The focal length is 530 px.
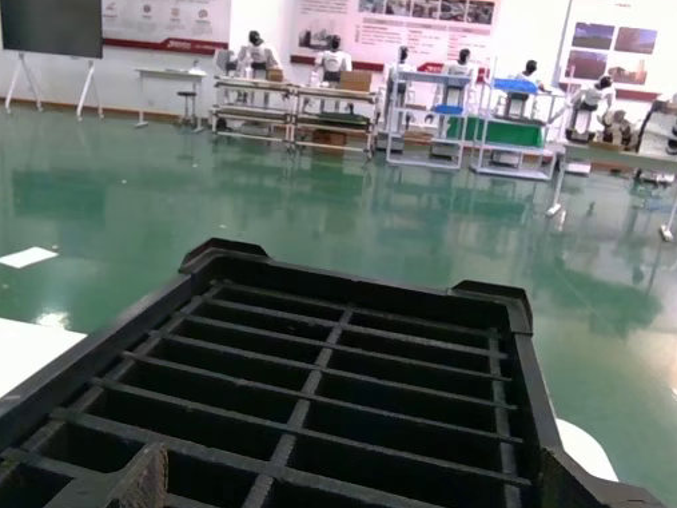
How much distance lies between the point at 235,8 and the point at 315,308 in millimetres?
6600

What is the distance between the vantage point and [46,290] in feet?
7.475

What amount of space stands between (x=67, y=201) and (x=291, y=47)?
3.802 metres

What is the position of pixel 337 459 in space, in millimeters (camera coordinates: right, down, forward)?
(-1, 129, 335)

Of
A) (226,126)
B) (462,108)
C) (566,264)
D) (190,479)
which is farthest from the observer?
(226,126)

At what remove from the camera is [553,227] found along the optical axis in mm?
4209

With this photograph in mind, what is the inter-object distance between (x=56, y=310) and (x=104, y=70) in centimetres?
539.2

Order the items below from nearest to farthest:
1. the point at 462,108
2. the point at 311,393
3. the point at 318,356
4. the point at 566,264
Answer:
the point at 311,393 < the point at 318,356 < the point at 566,264 < the point at 462,108

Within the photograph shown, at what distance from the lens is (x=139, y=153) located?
510.2 centimetres

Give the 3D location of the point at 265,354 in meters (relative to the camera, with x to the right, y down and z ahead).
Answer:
(-0.061, 0.083, 0.433)

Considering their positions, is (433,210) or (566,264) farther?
(433,210)

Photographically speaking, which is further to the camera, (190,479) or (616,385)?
(616,385)

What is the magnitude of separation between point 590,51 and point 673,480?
564.2 centimetres

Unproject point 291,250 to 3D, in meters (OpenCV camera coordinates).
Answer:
(-0.277, -0.021, 3.089)

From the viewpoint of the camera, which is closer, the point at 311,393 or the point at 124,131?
the point at 311,393

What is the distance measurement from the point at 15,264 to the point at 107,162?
2.350m

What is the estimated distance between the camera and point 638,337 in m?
2.600

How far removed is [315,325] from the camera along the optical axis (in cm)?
49.2

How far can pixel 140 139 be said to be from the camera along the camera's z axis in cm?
576.5

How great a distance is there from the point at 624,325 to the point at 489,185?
2.894 m

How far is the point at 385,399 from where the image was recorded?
15.95 inches

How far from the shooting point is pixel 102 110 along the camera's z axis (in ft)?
21.966

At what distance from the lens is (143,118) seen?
6.685 metres
